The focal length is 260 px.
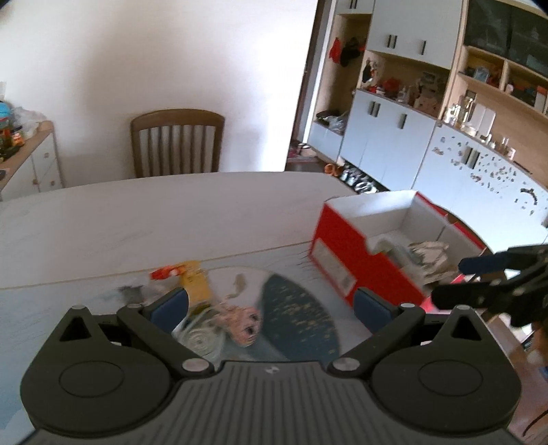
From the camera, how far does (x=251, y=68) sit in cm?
108.5

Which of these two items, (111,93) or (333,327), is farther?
(111,93)

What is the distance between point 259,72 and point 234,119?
0.922 feet

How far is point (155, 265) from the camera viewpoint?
356mm

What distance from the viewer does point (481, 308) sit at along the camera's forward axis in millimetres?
114

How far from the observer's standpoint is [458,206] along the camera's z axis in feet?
5.207

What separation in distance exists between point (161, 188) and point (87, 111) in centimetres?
79.1

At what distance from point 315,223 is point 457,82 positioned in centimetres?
201.4

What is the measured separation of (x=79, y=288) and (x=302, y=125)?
3.207 meters

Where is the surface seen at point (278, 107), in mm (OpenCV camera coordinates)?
(34, -649, 1288)

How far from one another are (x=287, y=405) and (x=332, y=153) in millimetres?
2978

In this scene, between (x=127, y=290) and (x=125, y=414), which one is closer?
(x=125, y=414)

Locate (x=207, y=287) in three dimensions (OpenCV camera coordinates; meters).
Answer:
(-0.082, 0.075, 0.308)

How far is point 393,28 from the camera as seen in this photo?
1.625 metres

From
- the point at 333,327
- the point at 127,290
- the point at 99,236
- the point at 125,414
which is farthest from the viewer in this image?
the point at 99,236

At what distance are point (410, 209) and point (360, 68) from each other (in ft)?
7.658

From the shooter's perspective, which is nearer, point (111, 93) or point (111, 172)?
point (111, 93)

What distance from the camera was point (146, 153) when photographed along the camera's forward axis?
108.1cm

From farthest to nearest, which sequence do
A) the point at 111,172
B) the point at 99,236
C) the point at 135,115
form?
the point at 111,172
the point at 135,115
the point at 99,236

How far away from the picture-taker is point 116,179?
109.9 centimetres

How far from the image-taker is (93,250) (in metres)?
0.348

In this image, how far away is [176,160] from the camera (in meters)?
1.178

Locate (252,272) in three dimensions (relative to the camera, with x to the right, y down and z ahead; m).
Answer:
(-0.030, 0.068, 0.383)
